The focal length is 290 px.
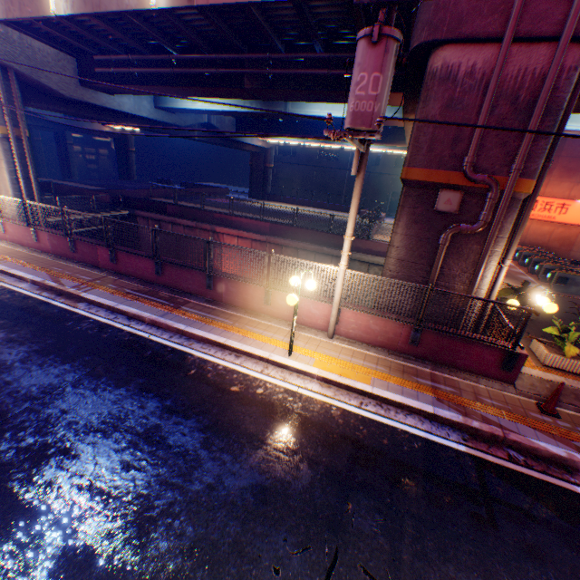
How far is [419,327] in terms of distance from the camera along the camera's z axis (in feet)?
26.4

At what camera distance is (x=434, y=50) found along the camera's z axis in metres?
7.34

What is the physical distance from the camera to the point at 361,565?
156 inches

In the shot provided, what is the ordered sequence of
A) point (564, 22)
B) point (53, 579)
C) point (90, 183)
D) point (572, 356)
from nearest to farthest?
point (53, 579) → point (564, 22) → point (572, 356) → point (90, 183)

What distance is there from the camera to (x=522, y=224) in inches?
320

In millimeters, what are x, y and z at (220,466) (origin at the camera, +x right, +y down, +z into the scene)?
(-1207, 3068, 5047)

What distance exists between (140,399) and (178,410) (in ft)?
3.02

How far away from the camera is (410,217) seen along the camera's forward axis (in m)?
8.70

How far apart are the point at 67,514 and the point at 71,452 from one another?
1.10 m

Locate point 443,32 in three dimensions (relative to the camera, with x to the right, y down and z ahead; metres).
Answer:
(3.72, -6.24, 7.02)

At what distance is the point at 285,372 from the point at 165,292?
19.3 feet

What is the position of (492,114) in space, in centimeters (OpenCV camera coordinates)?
(506, -438, 724)

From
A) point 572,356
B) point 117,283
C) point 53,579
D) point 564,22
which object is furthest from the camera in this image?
point 117,283

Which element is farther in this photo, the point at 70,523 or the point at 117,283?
the point at 117,283

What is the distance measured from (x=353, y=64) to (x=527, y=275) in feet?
63.0

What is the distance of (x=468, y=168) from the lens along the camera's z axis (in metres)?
7.54

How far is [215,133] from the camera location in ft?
97.0

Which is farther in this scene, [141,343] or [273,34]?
[273,34]

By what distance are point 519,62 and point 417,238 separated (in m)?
4.52

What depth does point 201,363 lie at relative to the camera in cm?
753

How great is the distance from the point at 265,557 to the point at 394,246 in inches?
318

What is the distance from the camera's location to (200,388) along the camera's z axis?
6.72 meters
